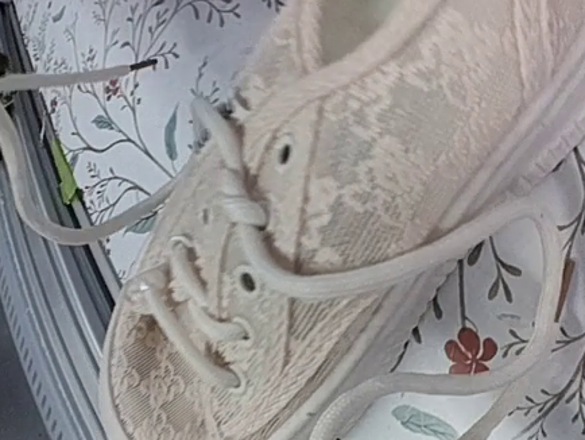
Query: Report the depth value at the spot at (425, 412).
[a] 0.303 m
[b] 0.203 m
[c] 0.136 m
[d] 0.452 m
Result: [c] 0.136 m
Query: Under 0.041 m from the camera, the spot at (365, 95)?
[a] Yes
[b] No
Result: [b] No
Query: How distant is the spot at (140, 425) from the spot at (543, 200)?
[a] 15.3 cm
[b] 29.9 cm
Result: [a] 15.3 cm
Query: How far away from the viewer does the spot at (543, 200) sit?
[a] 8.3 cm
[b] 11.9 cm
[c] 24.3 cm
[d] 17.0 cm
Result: [b] 11.9 cm
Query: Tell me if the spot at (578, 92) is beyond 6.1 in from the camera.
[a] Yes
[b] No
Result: [b] No
